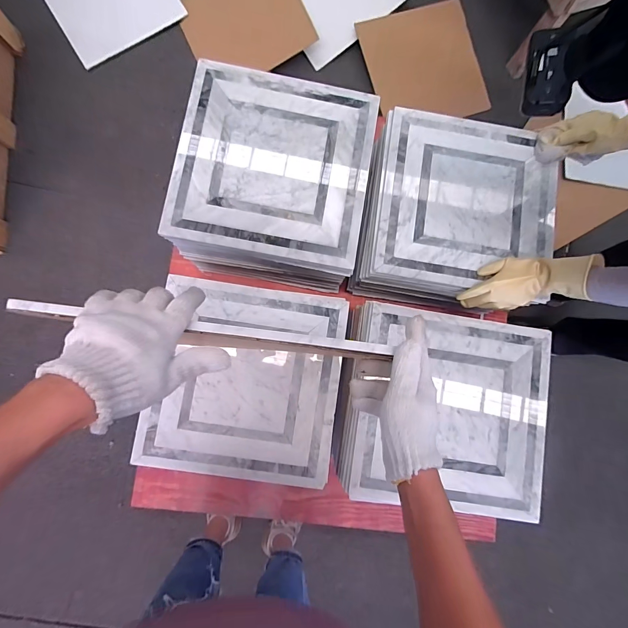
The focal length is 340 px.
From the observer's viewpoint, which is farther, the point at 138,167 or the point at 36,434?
the point at 138,167

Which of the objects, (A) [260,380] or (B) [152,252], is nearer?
(A) [260,380]

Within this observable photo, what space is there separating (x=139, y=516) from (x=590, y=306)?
1498mm

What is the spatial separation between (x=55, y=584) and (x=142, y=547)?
257 millimetres

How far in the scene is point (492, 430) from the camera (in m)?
0.702

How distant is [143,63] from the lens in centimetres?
116.8

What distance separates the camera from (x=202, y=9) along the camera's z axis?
3.887 feet

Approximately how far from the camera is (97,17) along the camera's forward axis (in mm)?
1163

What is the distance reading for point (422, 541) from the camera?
0.949ft

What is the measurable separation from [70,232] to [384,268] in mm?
1025

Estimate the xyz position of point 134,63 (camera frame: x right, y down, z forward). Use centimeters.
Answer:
(-62.0, -86.8, 116.5)

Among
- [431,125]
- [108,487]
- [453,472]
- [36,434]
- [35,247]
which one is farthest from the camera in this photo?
[35,247]

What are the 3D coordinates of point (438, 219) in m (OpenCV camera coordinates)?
(0.280, -0.213, 0.756)

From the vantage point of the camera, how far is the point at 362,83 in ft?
3.864

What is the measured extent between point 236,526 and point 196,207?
0.897 metres

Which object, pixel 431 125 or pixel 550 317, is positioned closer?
pixel 431 125

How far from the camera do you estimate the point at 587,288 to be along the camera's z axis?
611 millimetres

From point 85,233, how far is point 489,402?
49.63 inches

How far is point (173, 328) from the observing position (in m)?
0.307

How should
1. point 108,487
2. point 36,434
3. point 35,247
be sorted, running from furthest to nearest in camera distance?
point 35,247 > point 108,487 > point 36,434

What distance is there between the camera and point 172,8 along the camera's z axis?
3.862ft

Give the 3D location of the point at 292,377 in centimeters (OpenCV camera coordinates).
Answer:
(-4.5, 13.7, 72.1)

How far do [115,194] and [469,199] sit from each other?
3.507 feet
